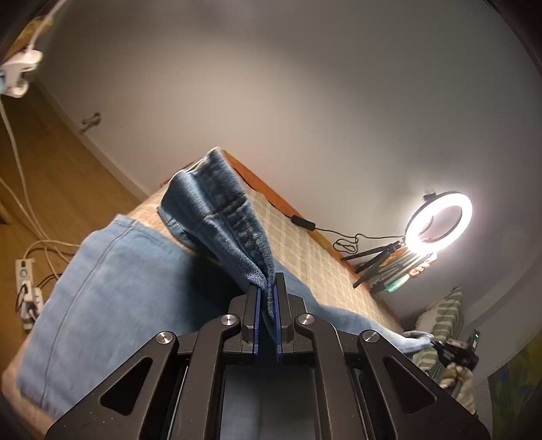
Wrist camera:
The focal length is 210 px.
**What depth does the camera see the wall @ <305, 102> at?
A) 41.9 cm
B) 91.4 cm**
A) 41.9 cm

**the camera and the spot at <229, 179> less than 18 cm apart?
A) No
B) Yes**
B) Yes

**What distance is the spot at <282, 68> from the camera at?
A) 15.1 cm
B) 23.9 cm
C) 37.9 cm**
C) 37.9 cm

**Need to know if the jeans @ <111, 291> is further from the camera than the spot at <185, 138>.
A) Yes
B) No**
B) No

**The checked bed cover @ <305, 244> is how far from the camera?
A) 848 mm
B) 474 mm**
B) 474 mm

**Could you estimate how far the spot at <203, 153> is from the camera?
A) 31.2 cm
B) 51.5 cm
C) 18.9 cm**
B) 51.5 cm

